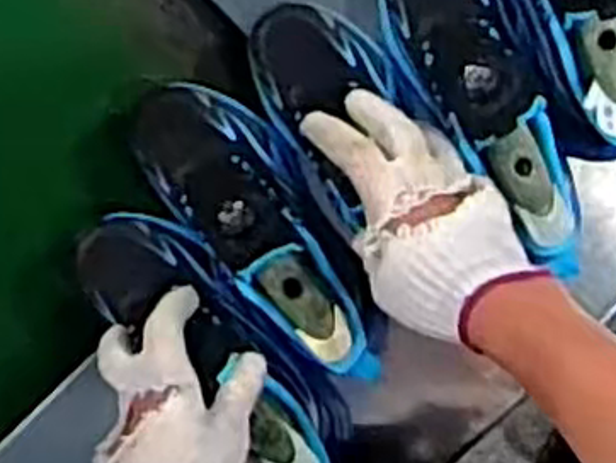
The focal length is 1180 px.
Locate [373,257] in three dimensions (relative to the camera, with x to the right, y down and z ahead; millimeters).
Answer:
(38, 15, 693)

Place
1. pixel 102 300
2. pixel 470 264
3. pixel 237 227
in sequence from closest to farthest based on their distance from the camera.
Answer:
1. pixel 470 264
2. pixel 237 227
3. pixel 102 300

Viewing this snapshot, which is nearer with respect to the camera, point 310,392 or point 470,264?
point 470,264

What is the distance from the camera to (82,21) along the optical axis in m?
0.911

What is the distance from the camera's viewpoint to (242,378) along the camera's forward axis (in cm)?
72.4

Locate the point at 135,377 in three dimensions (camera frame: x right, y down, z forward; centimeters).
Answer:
(-10.8, 9.1, 73.1)

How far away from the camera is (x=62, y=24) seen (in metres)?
0.915

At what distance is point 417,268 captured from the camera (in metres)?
0.663

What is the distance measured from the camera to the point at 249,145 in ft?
2.628

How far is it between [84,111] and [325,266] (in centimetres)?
27.2

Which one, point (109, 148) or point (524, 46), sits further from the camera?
point (109, 148)

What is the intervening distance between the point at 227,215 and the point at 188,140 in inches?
3.59

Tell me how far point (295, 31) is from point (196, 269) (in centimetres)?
17.6

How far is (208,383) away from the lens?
72.0cm

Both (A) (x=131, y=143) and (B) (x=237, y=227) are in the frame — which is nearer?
(B) (x=237, y=227)

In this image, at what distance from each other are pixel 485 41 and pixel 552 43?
0.046 meters

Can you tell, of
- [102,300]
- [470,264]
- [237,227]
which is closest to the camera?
[470,264]

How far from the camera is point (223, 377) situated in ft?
2.371

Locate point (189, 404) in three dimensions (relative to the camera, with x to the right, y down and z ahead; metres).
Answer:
(-0.070, 0.102, 0.692)

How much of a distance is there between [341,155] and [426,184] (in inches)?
2.15

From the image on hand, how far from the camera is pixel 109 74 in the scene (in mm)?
911

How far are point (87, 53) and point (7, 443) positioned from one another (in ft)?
0.998

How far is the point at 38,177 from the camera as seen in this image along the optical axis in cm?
93.4
